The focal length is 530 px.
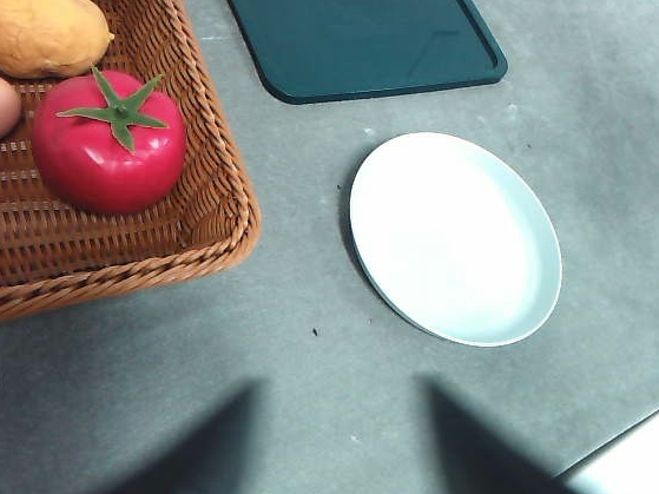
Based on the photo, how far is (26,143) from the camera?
1.118 ft

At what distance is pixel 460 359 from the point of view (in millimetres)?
387

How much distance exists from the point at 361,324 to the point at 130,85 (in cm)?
20.8

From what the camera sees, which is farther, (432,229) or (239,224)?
(432,229)

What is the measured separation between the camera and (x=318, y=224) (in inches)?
15.68

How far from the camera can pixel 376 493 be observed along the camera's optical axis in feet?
1.068

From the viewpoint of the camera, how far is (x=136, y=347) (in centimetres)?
31.7

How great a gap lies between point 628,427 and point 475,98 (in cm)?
32.2

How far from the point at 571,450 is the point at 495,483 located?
0.362 m

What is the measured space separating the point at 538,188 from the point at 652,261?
0.133 metres

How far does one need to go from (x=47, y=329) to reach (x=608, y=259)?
1.489ft

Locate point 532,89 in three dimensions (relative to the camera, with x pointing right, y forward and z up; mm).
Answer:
(213, 565, 166)

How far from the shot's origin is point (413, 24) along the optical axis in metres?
0.540

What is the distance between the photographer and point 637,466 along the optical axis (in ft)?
1.307

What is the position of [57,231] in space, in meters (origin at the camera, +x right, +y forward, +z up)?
(-0.162, 0.325, 0.009)

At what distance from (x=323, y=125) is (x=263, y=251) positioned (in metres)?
0.132

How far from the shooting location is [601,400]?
0.414m

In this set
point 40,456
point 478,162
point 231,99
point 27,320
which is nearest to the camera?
point 40,456

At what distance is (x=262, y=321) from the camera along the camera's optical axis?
350 millimetres

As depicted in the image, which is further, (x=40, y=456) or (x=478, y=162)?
(x=478, y=162)

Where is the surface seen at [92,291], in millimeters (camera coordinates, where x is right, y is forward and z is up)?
(-115, 265, -22)

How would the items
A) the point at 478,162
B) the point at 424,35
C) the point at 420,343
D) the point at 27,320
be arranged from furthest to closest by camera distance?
1. the point at 424,35
2. the point at 478,162
3. the point at 420,343
4. the point at 27,320
